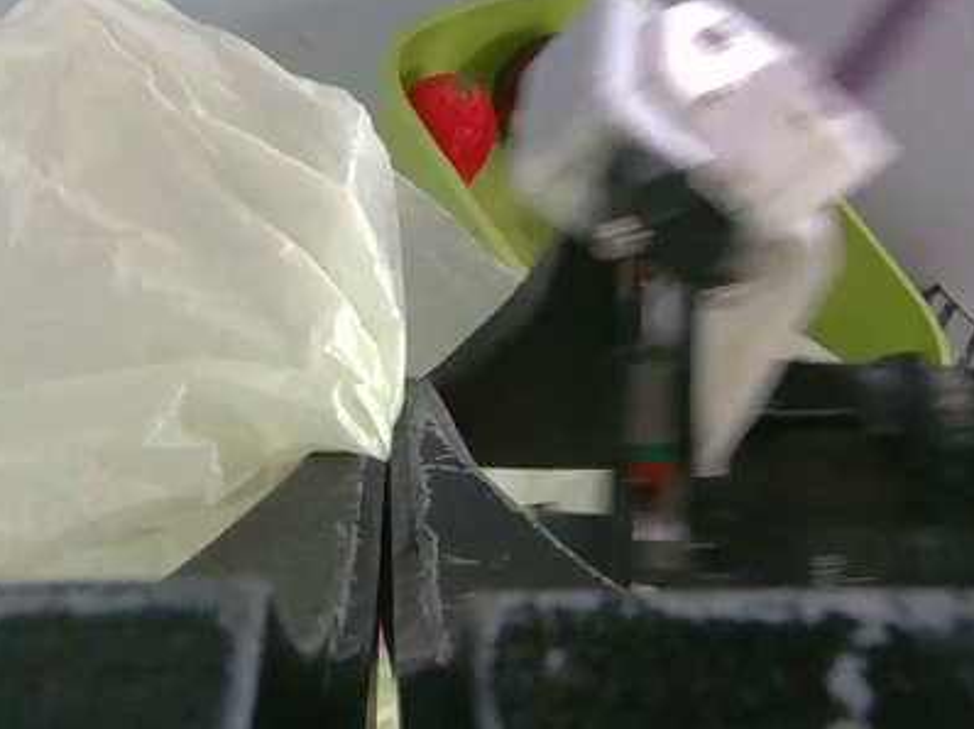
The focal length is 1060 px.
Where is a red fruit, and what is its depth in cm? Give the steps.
Position in the image: (451, 101)
Edge pixels: (434, 77), (488, 156)
Span in the image = sqrt((488 - 434)^2 + (156 - 77)^2) = 96 px
Actual span ≈ 5.6 cm
Distance = focal length * actual span / span in the image = 1060 * 5.6 / 96 = 61.8 cm
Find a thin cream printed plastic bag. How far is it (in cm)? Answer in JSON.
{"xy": [47, 316], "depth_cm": 14.5}
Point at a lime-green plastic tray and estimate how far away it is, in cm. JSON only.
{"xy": [874, 321], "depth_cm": 67.9}
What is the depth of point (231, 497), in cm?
12.7
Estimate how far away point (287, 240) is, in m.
0.14
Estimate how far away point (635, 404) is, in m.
0.19
